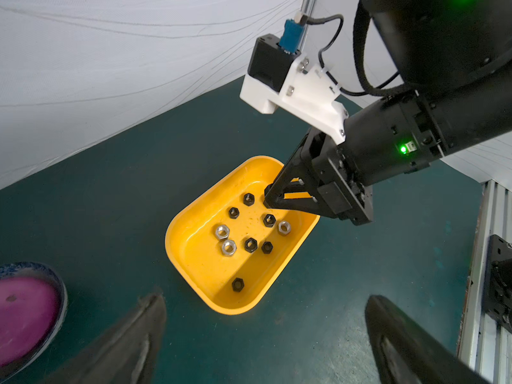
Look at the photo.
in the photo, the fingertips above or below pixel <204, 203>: Below.
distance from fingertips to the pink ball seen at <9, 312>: 294 millimeters.
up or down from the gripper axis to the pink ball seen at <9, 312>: Down.
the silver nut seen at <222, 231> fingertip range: 295 millimeters.
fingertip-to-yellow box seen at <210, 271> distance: 273 millimeters.
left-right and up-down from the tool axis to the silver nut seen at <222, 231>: Left: 75 millimeters, down: 150 millimeters.
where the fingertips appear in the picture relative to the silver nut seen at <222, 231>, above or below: Below.
